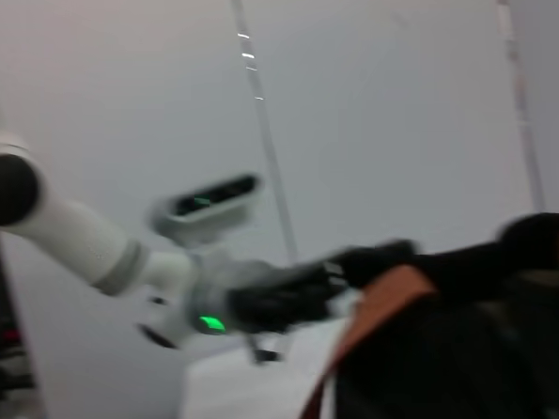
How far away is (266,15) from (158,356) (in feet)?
1.798

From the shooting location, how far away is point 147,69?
2.801 feet

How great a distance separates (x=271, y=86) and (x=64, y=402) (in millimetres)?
570

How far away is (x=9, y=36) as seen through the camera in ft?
2.707

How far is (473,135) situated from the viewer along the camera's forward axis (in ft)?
3.075

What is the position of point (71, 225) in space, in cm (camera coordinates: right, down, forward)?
(-19.1, 1.4, 53.2)

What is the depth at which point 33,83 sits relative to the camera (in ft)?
2.730

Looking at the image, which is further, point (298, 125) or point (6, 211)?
point (298, 125)

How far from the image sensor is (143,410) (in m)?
0.884

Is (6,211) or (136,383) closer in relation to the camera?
(6,211)

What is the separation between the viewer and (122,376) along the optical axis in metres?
0.874

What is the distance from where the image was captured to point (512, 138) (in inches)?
37.21

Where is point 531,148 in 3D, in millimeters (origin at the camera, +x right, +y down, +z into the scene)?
(408, -98, 921)

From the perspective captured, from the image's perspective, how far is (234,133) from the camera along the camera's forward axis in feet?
2.884

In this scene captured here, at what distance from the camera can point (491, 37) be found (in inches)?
36.50

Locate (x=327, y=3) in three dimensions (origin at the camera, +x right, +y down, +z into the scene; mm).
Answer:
(74, -320, 887)

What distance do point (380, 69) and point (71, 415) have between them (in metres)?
0.713

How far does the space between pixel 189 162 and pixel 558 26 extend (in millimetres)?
567

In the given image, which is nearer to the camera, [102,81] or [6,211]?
[6,211]

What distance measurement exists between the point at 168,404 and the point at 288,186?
0.386 metres

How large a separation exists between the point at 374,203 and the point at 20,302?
557 millimetres
